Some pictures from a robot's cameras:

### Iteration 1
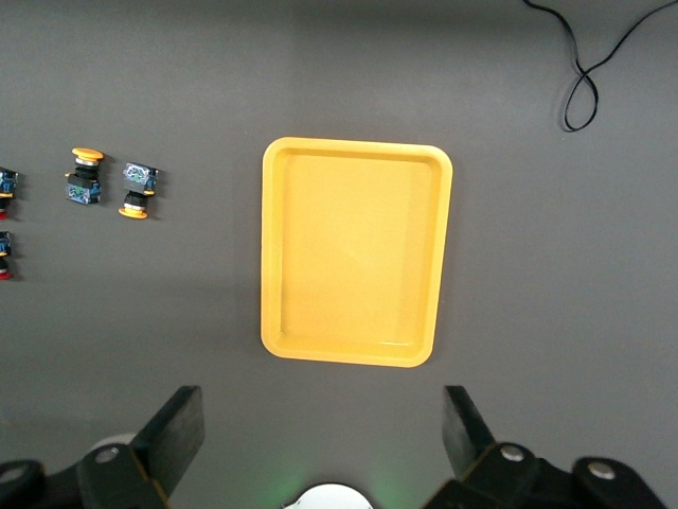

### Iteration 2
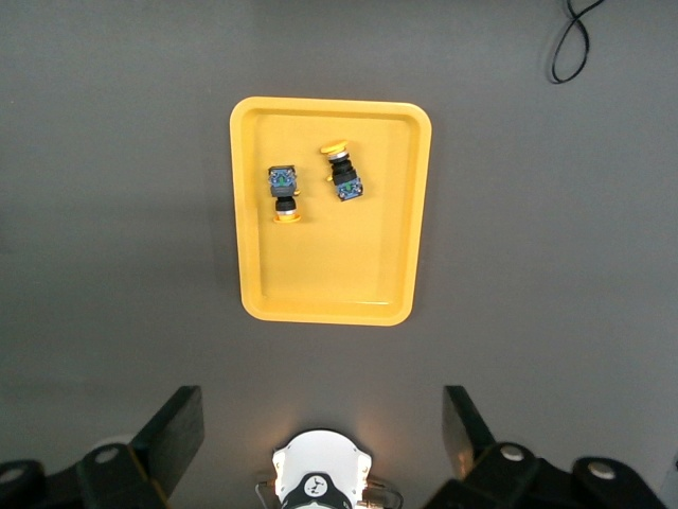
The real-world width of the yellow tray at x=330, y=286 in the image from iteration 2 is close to 10.5 inches.
